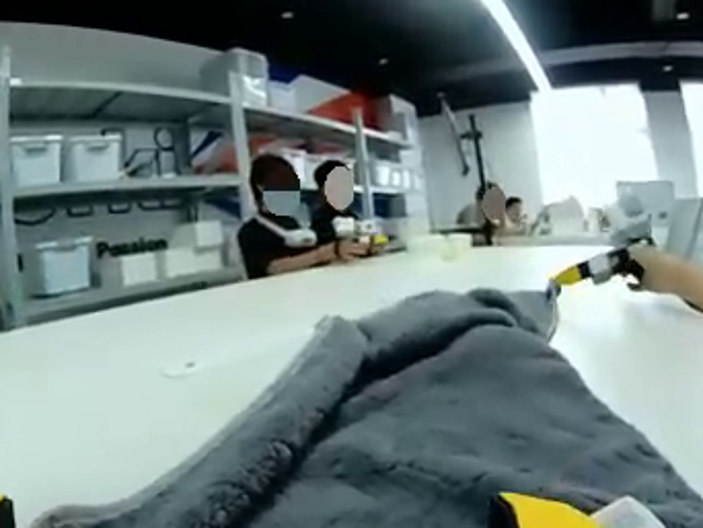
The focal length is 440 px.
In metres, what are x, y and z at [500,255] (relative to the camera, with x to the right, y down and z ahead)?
(0.533, -0.039, 1.492)

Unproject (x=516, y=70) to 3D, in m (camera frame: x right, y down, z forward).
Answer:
(2.219, -2.451, 4.928)

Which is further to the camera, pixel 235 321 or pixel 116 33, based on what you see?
pixel 116 33

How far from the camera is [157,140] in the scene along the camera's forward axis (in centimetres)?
281.8

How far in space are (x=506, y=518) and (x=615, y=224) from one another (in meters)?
0.616

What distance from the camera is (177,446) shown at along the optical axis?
0.240 meters

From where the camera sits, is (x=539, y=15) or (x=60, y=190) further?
(x=539, y=15)

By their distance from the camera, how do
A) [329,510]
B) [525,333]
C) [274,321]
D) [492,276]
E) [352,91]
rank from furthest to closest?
[352,91], [492,276], [274,321], [525,333], [329,510]

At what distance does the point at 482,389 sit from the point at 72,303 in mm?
2070

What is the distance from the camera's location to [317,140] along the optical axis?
413.4 cm

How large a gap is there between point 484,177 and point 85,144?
2123mm

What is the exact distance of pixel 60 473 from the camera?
192 mm

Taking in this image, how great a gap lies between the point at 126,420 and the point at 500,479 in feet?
0.853

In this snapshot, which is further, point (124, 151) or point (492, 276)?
point (124, 151)

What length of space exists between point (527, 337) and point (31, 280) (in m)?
2.365

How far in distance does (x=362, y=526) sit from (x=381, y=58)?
4.767 meters

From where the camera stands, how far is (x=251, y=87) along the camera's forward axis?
285.9 cm

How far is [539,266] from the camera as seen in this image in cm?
110.9

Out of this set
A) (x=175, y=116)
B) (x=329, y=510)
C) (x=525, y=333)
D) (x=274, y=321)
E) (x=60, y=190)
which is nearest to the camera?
(x=329, y=510)

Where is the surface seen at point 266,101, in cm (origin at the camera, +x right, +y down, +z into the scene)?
(-56.8, -119.1, 298.9)

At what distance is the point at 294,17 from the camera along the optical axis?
124.72 inches

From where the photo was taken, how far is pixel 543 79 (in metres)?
4.725

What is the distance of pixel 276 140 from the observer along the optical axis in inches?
152.42
